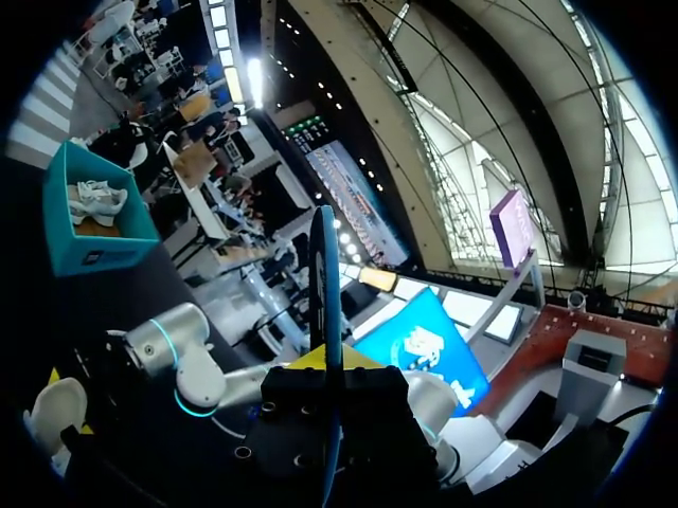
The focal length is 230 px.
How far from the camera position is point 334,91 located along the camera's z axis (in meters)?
5.526

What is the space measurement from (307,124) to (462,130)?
4.539 metres

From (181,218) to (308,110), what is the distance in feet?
18.897

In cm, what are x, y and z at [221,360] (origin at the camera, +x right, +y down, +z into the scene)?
(-45.1, 39.7, 73.3)

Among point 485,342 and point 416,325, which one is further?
point 485,342

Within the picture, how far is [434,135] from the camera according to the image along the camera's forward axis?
16.809ft

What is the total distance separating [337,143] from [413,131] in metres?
2.374

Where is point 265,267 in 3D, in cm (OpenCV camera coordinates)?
(-151.2, 16.6, 458.2)

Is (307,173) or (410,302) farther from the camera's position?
(307,173)

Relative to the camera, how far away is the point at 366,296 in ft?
19.079

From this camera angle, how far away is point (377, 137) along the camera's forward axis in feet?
18.746

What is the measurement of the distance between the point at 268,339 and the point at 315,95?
23.194 feet

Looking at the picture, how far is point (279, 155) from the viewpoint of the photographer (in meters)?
6.003

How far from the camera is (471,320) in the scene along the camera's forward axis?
8.968 feet

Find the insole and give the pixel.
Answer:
[325, 308]

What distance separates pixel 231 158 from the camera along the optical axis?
4.350 meters

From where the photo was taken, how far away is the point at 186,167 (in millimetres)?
1594

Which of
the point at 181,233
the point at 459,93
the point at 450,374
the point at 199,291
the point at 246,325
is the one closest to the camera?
the point at 450,374
